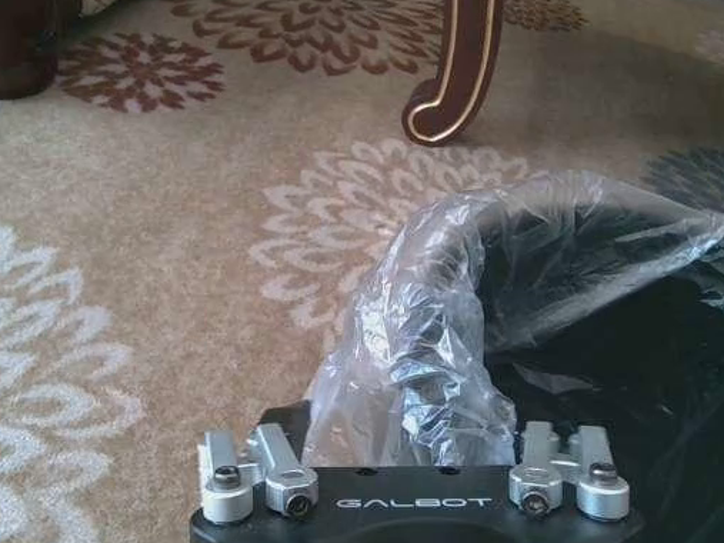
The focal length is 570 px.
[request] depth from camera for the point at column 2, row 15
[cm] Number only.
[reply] 60.3
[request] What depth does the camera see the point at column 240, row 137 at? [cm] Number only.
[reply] 70.6
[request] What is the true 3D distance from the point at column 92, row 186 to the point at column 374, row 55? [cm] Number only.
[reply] 52.4
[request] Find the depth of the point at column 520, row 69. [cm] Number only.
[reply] 99.0
